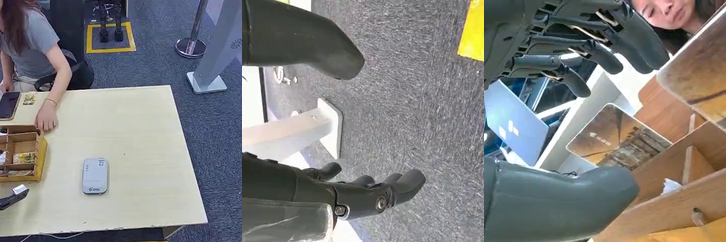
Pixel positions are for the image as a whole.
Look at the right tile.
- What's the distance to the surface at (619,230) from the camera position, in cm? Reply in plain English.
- Relative to the camera, the surface at (619,230) sits at a depth of 12.8 cm.
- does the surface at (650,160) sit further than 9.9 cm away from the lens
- Yep.
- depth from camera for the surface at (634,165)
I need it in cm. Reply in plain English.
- The camera sees the surface at (634,165) at a depth of 14.0 cm.
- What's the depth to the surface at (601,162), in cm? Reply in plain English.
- In this image, the depth of the surface at (601,162) is roughly 14.4 cm.
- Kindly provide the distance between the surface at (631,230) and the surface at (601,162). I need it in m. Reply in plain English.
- From the surface at (631,230) to the surface at (601,162) it is 0.045 m.
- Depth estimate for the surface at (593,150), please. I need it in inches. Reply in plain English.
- In camera coordinates, the surface at (593,150) has a depth of 5.4 in.
